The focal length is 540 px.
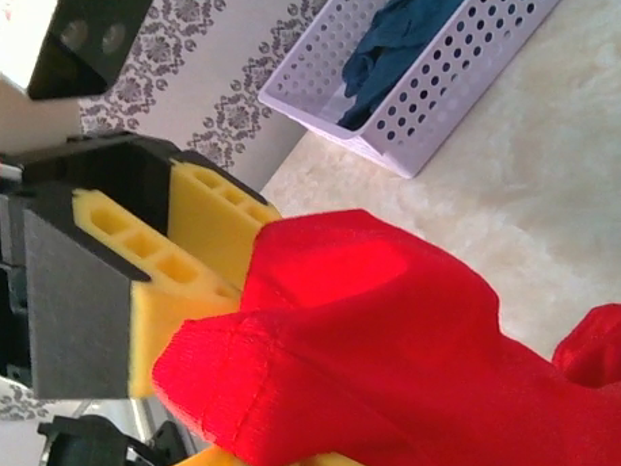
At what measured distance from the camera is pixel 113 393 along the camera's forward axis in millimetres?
136

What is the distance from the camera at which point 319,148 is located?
664 mm

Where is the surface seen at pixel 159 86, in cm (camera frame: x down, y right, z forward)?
(-18.1, -18.6, 65.2)

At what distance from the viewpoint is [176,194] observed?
19.2 centimetres

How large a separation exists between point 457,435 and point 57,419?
0.41 m

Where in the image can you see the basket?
[469,56]

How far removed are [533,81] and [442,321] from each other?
41.7 centimetres

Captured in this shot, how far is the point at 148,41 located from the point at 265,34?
149mm

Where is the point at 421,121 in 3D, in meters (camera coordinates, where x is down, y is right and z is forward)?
(-0.098, 0.096, 0.484)

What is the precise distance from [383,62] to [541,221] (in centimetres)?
27.9

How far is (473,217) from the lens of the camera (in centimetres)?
43.5

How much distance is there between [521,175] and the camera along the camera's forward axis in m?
0.43

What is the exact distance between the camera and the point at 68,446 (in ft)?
1.32

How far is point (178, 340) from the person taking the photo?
0.305ft

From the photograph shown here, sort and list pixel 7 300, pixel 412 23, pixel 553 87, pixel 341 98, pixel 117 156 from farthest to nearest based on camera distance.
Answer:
pixel 341 98 → pixel 412 23 → pixel 553 87 → pixel 117 156 → pixel 7 300

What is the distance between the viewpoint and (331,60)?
68.0 centimetres

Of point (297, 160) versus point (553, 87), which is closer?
point (553, 87)

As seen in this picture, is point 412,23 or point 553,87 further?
point 412,23
